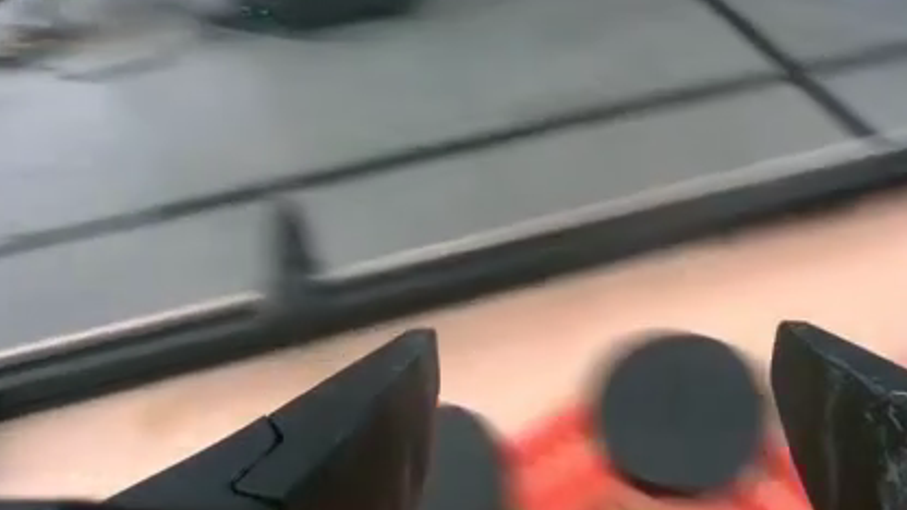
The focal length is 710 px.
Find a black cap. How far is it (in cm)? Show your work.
Position in the image: (679, 415)
Edges: (596, 415), (762, 415)
Span in the image = 762 - 596 = 166 px
Physical span ~ 4.0 cm
Distance from the camera = focal length * physical span / span in the image = 710 * 4.0 / 166 = 17.1 cm
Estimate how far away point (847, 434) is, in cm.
8.4
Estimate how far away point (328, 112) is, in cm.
224.0
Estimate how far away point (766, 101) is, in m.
2.045
